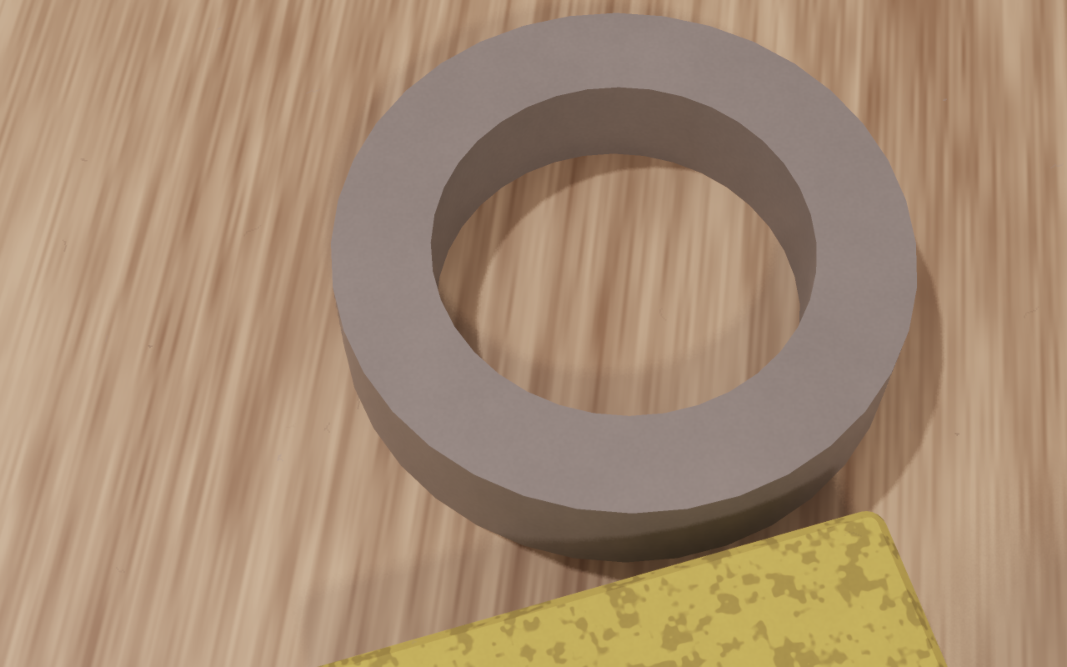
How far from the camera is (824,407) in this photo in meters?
0.326

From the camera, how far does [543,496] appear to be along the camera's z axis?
0.317 metres

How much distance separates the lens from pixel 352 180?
0.350 meters

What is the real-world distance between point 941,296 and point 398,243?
0.376ft

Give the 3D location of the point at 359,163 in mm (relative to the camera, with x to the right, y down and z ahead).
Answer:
(-35, -34, 352)

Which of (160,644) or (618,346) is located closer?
(160,644)

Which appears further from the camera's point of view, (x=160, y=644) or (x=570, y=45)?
(x=570, y=45)

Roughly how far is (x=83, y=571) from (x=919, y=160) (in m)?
0.196

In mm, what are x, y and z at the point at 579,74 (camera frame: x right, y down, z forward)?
(10, -54, 363)

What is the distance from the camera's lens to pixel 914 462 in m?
0.347

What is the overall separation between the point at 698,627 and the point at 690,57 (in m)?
0.127

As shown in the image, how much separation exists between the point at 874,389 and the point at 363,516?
10.1 cm

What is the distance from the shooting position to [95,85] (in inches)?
15.40

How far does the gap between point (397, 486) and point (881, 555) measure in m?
0.096

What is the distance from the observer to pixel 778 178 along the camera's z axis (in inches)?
14.11

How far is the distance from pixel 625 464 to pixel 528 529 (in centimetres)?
2.4

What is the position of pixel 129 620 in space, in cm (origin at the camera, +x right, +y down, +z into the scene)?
(-7.7, 5.4, 33.0)

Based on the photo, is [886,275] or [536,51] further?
[536,51]

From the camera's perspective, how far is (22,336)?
1.181 ft

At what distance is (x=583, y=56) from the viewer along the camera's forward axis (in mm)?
366

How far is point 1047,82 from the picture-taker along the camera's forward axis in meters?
0.393
